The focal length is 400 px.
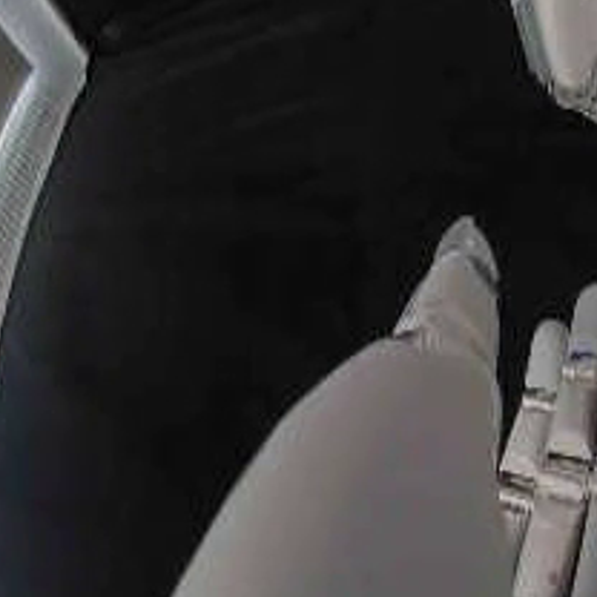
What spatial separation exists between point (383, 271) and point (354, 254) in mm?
69

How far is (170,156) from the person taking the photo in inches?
44.41

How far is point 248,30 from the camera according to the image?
1.25 m

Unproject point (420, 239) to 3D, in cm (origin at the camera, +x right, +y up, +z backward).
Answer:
(22.5, 9.3, -71.5)

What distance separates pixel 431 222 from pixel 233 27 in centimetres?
98.7

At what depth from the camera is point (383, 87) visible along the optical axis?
2.992ft

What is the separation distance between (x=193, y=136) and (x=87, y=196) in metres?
0.42

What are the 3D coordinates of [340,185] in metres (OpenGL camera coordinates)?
(0.083, 0.196, -0.841)

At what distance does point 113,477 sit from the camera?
2.633 ft

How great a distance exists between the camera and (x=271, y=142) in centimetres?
97.9

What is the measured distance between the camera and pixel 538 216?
637mm

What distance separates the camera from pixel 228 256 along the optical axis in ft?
2.92

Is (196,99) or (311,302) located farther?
(196,99)

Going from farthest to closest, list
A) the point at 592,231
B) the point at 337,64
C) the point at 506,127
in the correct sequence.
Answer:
the point at 337,64 → the point at 506,127 → the point at 592,231

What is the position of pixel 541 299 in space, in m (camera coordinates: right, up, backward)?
(0.407, 0.010, -0.578)

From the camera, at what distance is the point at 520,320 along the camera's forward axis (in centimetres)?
57.6

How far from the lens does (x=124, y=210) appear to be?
112.0 centimetres

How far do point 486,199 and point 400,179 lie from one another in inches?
7.14

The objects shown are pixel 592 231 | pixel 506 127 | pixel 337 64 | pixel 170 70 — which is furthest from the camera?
pixel 170 70

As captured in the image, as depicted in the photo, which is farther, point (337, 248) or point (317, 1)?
point (317, 1)

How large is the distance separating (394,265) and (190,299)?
454 mm

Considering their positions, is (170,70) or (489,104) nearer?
(489,104)

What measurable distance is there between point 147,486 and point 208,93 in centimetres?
89.5
